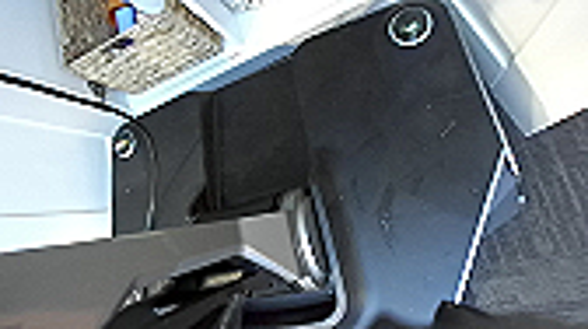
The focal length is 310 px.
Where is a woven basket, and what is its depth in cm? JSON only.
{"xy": [127, 61], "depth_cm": 69.9}
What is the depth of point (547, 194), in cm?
56.5
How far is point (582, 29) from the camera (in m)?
0.30
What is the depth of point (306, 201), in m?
0.38
